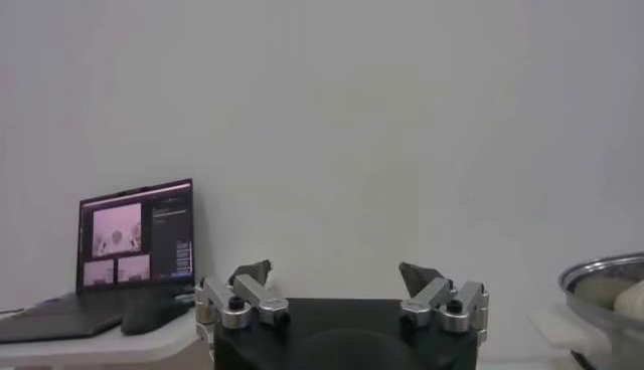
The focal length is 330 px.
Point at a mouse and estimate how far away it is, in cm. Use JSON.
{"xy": [148, 315], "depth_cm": 50.2}
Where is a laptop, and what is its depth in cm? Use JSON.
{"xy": [135, 255], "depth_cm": 81.2}
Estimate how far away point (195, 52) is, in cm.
84.4
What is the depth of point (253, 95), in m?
0.797
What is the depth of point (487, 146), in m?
0.652
